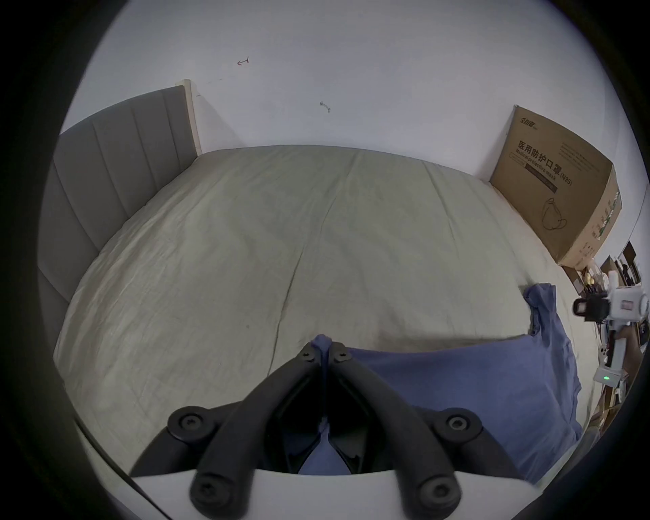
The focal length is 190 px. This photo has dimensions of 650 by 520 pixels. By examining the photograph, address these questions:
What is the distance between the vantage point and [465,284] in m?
0.270

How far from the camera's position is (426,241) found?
13.17 inches

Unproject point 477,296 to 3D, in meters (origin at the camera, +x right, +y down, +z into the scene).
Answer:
(0.258, 0.060, 0.255)

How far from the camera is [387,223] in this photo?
1.178 feet

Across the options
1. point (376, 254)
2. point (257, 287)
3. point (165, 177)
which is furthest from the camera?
point (165, 177)

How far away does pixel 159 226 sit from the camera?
0.328 m

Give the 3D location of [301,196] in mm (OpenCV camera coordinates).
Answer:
(-54, -142, 407)

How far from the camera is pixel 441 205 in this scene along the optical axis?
1.435ft

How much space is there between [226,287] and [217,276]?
0.094 ft

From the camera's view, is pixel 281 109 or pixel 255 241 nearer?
pixel 255 241

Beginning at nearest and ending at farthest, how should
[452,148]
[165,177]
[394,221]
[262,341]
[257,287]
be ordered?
[262,341] < [257,287] < [394,221] < [165,177] < [452,148]

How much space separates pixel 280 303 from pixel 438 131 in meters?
0.928

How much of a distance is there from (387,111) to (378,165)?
0.294 meters

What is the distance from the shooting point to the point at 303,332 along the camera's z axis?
0.213 metres

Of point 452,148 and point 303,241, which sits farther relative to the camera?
point 452,148

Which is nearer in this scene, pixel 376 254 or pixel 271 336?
pixel 271 336

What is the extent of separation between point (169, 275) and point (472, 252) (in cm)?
57.0

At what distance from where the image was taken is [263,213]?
35.8 cm

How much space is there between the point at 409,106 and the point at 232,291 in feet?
2.900

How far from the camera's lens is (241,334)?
0.669 ft

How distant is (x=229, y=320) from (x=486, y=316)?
1.248 feet

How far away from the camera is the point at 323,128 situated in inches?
26.55

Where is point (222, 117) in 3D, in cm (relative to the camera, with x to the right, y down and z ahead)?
(-45.1, -62.5, 60.5)
